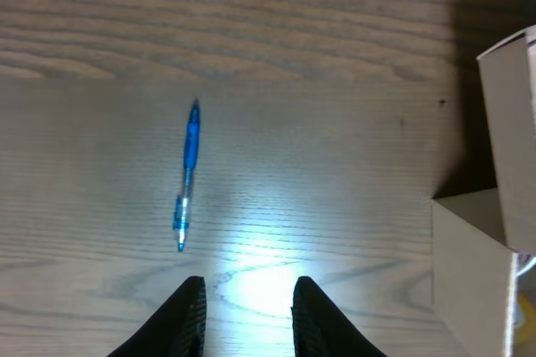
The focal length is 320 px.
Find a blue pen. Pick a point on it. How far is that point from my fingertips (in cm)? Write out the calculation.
Where the fingertips would meet: at (242, 293), depth ~ 9.5 cm
Blue pen: at (187, 174), depth ~ 29.8 cm
Forward = object depth - fingertip depth = 29.8 - 9.5 = 20.3 cm
Right of the fingertips ~ -5.4 cm
Down from the fingertips ~ -3.8 cm
Distance = sqrt(forward**2 + right**2 + down**2) = sqrt(20.3**2 + (-5.4)**2 + (-3.8)**2) = 21.3 cm
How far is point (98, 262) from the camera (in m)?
0.329
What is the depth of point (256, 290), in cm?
34.4
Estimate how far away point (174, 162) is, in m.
0.299
